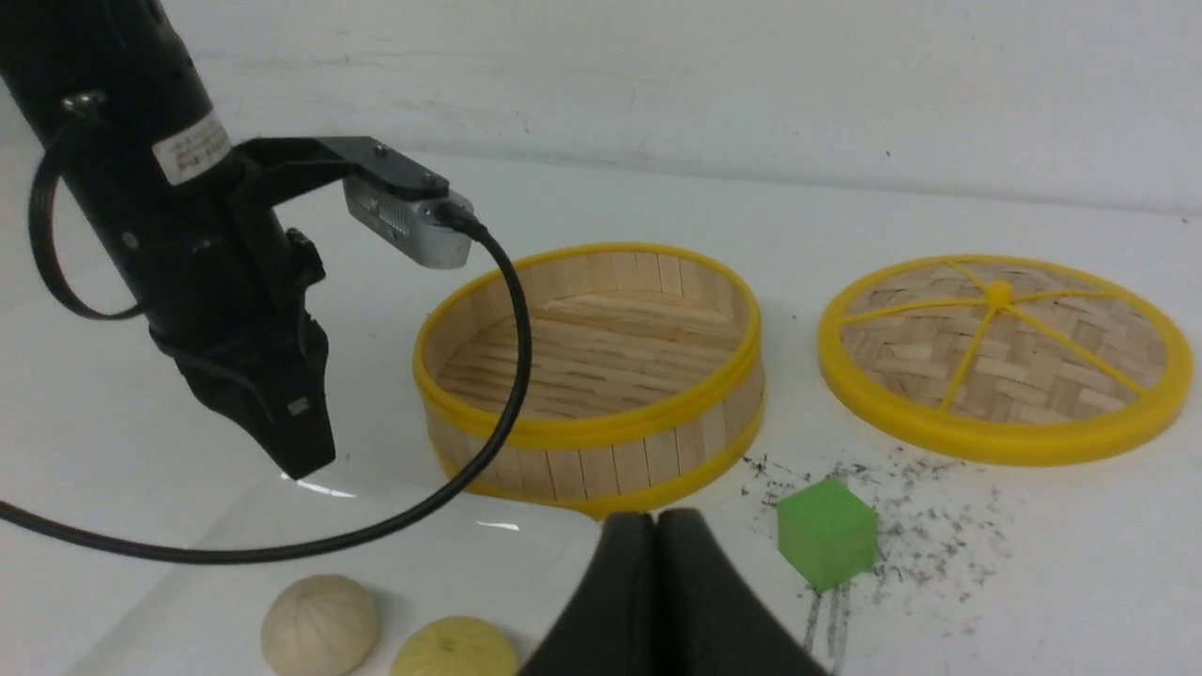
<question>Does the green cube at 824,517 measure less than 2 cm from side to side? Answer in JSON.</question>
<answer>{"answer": false}</answer>
